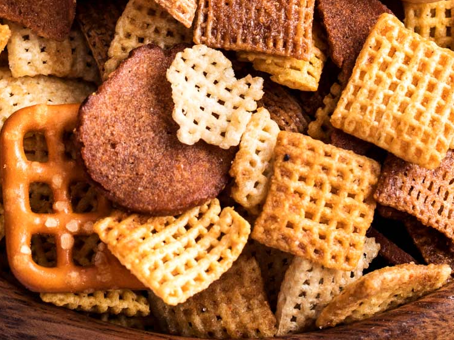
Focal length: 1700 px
**Question:** Checking: how far is the point at (156, 0) from my camera right now in inches? Digits only.
**Answer:** 10

**Question:** Checking: how far is the pretzel at pixel (61, 211) from my camera right now in inches? Digits only.
**Answer:** 10

**Question:** Checking: how far is the corn chex square at pixel (406, 94) from my camera right now in inches? Digits only.
**Answer:** 10

**Question:** Checking: how far is the point at (376, 175) from my camera right now in inches? Digits only.
**Answer:** 10

**Question:** Checking: how far is the point at (171, 249) from my camera right now in inches? Digits only.
**Answer:** 10

